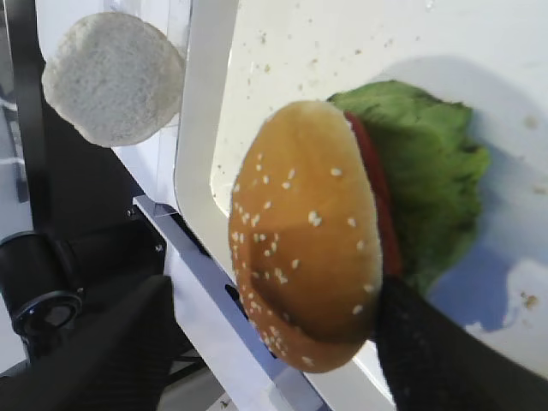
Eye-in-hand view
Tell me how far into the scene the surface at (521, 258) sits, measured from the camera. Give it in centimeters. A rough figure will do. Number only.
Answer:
15
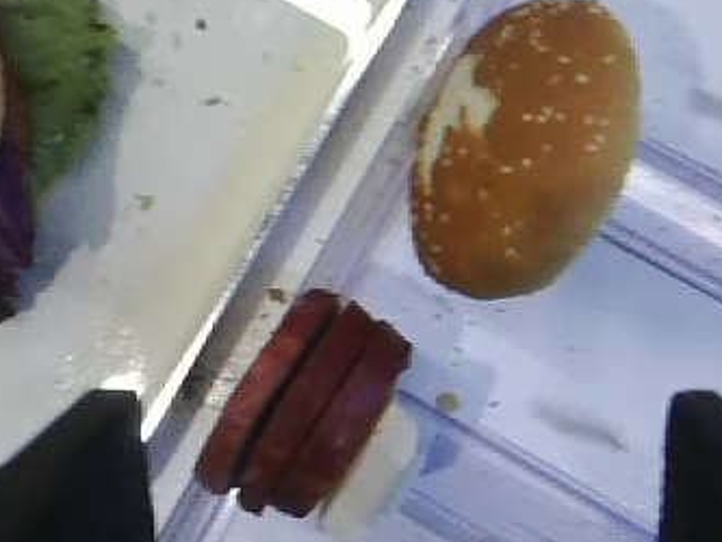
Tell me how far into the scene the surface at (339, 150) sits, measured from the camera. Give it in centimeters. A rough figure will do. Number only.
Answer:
35
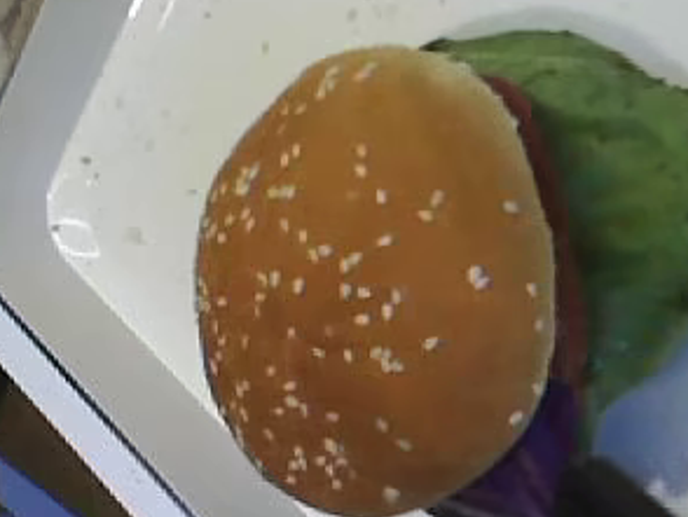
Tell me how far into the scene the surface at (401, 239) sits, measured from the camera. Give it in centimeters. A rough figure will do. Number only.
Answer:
20
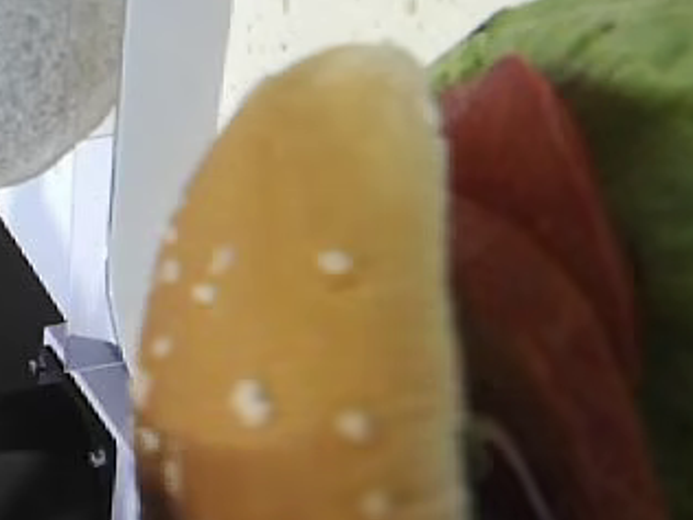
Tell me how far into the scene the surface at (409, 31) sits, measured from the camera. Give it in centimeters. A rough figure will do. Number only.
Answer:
20
